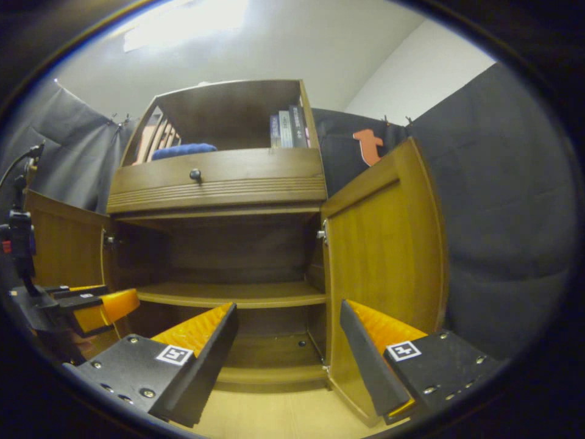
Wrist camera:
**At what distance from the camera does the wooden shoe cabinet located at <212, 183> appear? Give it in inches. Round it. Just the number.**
15

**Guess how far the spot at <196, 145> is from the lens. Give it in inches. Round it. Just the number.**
17

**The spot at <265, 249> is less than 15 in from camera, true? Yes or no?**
No

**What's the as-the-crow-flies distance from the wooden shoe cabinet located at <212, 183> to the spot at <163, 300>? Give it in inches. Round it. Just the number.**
13

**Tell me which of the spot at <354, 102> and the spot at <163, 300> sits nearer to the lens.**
spot at <163, 300>

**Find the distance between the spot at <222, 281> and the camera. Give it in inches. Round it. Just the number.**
24

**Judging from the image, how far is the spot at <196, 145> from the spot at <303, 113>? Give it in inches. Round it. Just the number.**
14

